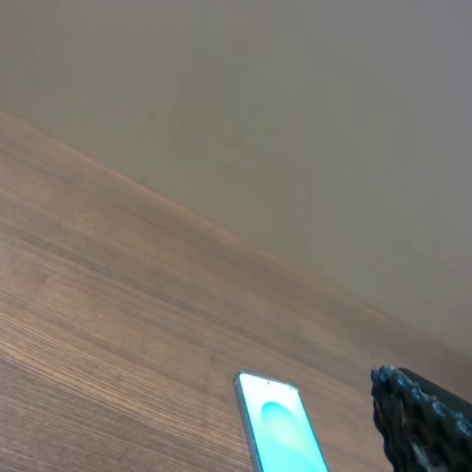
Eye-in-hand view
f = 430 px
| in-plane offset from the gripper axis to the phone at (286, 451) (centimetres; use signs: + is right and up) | (7.9, -22.9) |
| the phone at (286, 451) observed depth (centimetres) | 33.6 |
